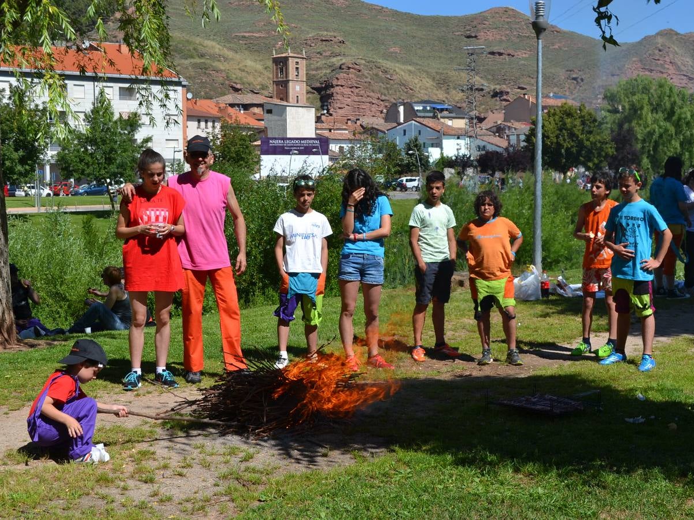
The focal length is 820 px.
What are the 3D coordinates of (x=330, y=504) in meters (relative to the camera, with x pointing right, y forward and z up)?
(-0.09, 4.56, -1.35)

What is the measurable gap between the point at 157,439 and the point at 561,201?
1823 cm

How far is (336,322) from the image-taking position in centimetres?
1146

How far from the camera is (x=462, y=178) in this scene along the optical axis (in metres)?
21.4

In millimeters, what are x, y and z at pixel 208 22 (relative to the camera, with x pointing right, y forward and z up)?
(-1574, 9368, 2698)

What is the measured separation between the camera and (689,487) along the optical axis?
4731mm

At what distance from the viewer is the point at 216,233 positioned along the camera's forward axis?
7409 millimetres

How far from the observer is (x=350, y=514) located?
443 centimetres

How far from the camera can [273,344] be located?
32.0 feet

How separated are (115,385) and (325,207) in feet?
28.9

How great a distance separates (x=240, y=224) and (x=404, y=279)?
929 centimetres

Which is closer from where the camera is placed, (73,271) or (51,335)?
(51,335)

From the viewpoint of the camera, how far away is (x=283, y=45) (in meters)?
11.0

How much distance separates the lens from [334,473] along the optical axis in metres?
5.12

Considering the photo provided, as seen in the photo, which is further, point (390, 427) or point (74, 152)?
point (74, 152)

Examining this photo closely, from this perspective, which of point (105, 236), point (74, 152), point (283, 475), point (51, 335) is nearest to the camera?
point (283, 475)

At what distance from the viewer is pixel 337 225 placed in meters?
15.6

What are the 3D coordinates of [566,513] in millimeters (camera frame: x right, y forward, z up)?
(1171, 4407, -1354)

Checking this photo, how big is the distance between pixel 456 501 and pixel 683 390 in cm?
335

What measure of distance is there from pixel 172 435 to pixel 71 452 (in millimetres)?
812

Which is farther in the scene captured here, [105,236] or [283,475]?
[105,236]

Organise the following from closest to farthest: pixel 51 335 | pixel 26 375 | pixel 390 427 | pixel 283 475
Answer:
pixel 283 475 → pixel 390 427 → pixel 26 375 → pixel 51 335

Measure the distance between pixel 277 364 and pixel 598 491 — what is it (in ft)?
12.5
